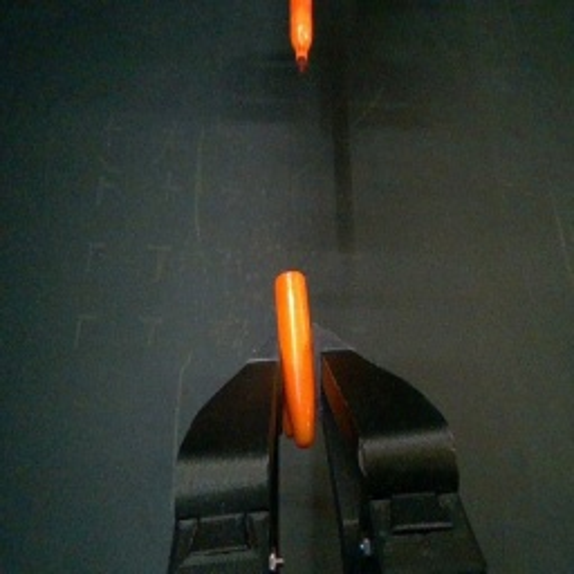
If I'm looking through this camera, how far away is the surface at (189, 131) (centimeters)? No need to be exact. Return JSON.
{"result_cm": 29}
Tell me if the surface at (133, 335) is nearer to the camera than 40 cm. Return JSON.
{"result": true}
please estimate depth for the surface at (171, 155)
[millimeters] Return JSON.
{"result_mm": 280}
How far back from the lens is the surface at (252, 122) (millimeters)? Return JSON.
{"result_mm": 290}
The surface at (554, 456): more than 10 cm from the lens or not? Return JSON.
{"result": true}
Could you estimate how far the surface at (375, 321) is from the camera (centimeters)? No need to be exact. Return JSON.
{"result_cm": 25}
